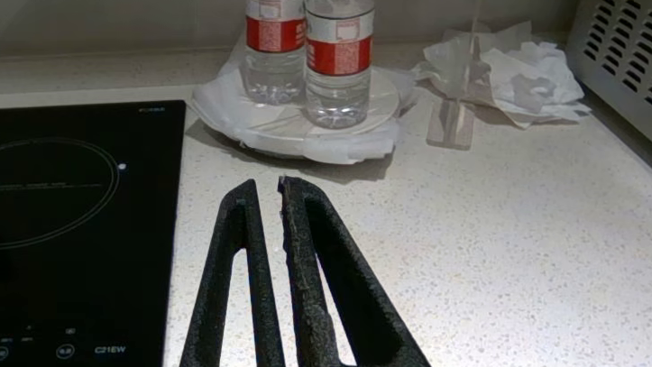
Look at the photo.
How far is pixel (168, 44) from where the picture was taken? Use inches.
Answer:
28.9
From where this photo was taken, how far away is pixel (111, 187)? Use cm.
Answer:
54.7
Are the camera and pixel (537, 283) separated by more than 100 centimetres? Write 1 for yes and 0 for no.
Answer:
0
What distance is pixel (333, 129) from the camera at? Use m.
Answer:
0.613
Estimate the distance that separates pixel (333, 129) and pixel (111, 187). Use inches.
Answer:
9.2
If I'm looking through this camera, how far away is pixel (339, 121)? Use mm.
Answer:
610
